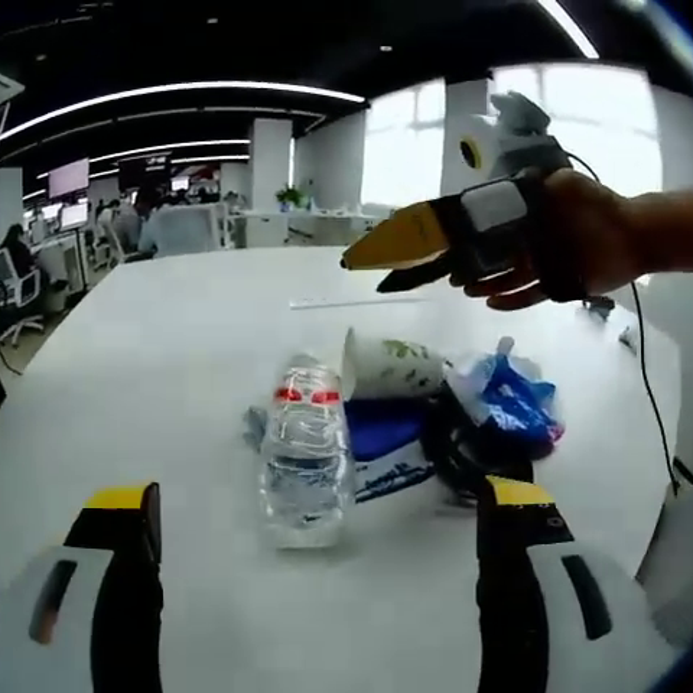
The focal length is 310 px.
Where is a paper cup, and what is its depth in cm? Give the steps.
Position in the image: (383, 368)
Edge pixels: (391, 340), (391, 397)
Size in the image = 397 − 340 = 57 px
Physical size ≈ 4.9 cm
Depth = focal length × physical size / size in the image = 310 × 4.9 / 57 = 26.6 cm
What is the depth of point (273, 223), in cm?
304.3
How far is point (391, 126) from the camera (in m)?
3.225
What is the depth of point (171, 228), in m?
1.868
